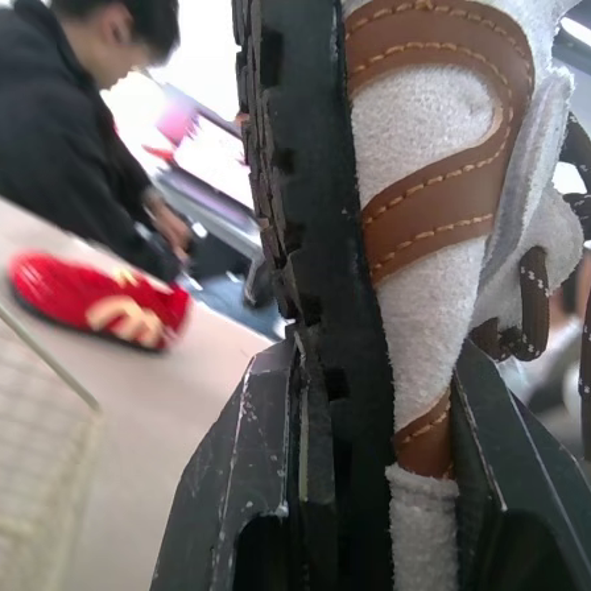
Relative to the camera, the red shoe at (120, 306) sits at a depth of 47.5cm.
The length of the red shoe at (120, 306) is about 15.6cm.
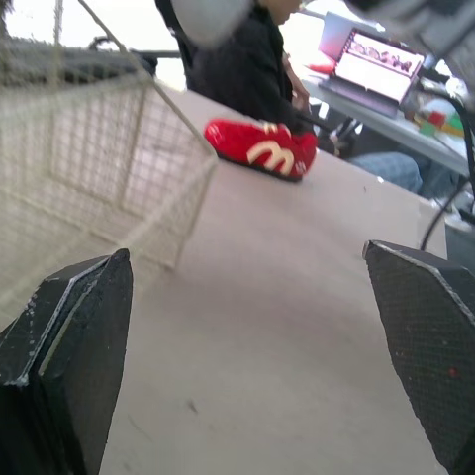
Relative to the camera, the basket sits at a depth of 36.5cm.
